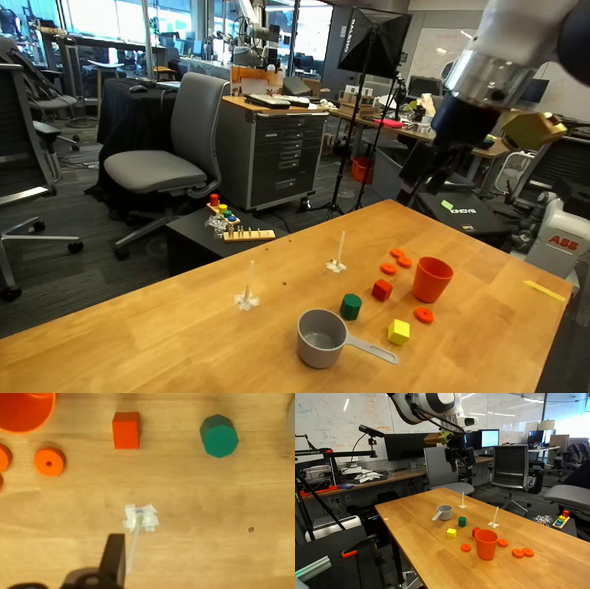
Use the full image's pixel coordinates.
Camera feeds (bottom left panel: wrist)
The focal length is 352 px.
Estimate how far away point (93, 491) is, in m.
0.46
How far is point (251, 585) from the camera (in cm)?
54.2
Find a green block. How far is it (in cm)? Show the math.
Position in the image: (220, 437)
Edges: (212, 415), (225, 456)
Size in the image = √((225 - 212)² + (456 - 415)²) = 43 px
True size ≈ 5.0 cm
Depth = focal length × true size / size in the image = 352 × 5.0 / 43 = 40.9 cm
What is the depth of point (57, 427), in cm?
41.8
